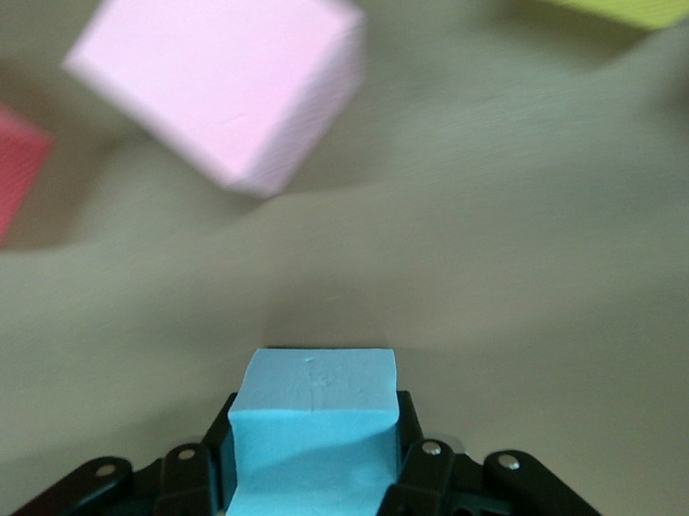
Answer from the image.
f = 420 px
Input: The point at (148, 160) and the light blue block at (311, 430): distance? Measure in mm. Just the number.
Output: 134
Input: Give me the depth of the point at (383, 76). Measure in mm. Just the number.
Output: 175
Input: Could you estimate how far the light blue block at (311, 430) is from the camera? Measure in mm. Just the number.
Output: 129
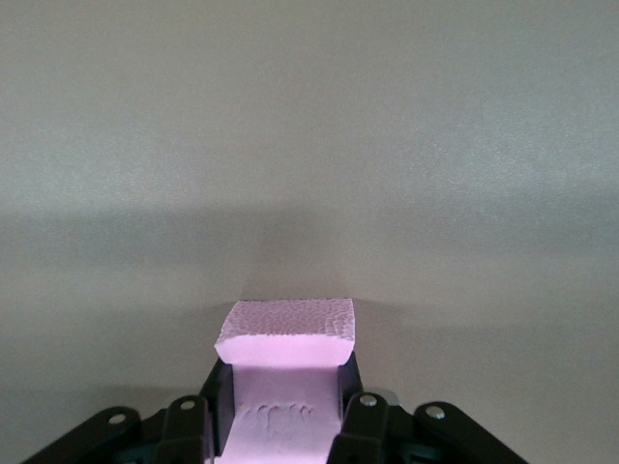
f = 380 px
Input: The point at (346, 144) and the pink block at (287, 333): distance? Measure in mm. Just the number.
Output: 101
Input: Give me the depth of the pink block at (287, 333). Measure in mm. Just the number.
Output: 137
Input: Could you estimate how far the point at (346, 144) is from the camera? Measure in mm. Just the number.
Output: 190
